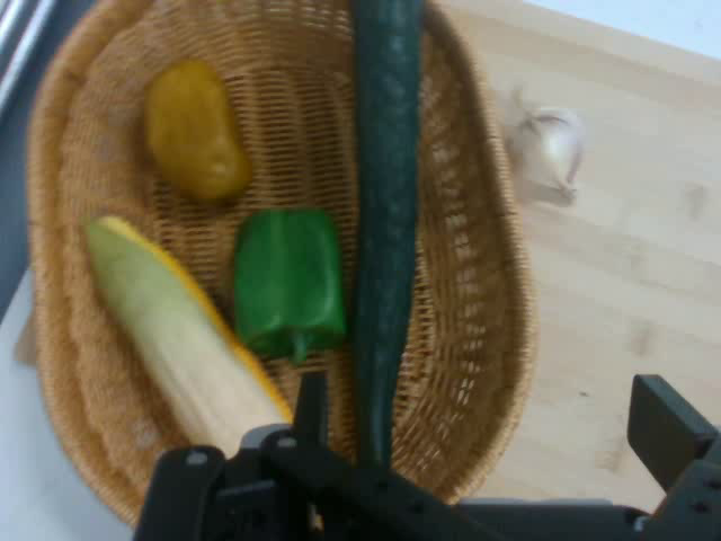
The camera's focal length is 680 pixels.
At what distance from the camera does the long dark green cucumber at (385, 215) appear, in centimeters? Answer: 35.4
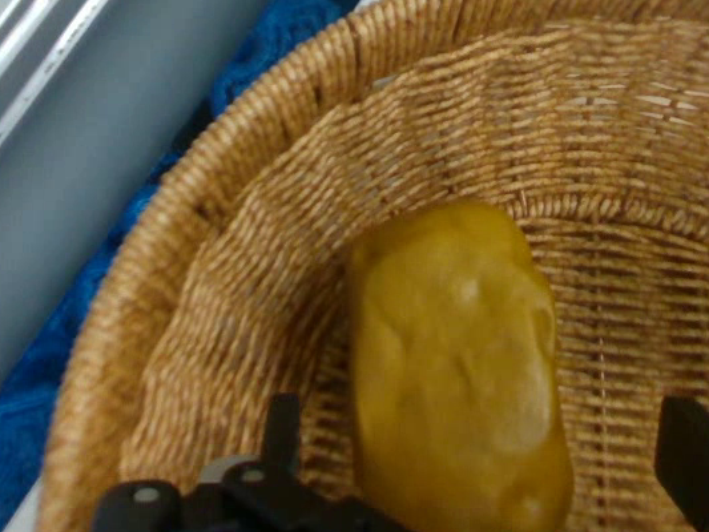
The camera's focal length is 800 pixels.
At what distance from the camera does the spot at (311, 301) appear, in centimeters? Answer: 23.2
